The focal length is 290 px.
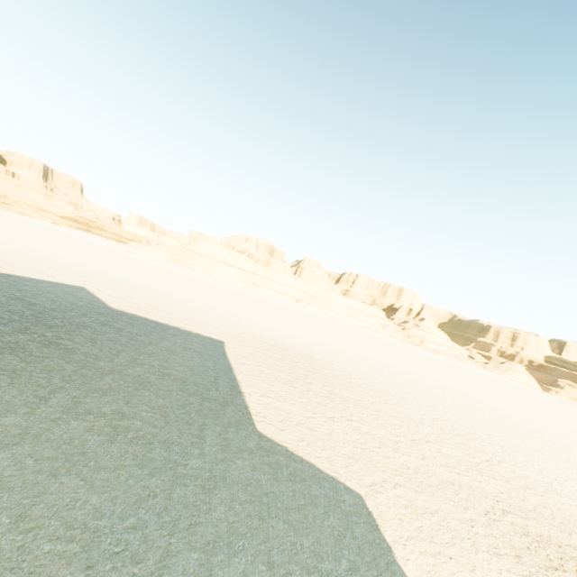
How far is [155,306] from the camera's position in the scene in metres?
20.5

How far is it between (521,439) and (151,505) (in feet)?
74.1

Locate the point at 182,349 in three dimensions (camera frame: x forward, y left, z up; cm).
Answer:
(1344, 493, -283)

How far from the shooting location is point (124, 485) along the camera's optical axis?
5.14m

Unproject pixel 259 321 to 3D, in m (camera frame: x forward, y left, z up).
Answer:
(30.67, 3.12, -3.50)

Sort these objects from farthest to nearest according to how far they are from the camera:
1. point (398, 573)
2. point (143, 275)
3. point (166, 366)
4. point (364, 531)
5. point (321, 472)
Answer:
point (143, 275)
point (166, 366)
point (321, 472)
point (364, 531)
point (398, 573)

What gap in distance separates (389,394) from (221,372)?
11.6 m

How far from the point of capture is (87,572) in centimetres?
367

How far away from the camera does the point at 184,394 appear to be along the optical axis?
920 cm

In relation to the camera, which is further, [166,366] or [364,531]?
[166,366]

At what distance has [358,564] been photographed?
5.15m

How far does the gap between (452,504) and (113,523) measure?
28.1ft

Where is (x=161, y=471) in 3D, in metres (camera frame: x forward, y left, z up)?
(5.75, 2.53, -3.64)

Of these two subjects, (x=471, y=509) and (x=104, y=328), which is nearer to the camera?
(x=471, y=509)

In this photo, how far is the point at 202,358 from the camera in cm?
1313

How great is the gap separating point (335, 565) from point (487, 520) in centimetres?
573

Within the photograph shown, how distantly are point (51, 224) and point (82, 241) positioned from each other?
906 inches

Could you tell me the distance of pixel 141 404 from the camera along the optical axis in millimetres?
7840

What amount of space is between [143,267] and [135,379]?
42.6 meters

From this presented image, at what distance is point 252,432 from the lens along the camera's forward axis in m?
8.34

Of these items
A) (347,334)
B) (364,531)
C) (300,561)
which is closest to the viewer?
(300,561)

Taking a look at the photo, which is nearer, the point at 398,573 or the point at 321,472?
the point at 398,573

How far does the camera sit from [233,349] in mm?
16438
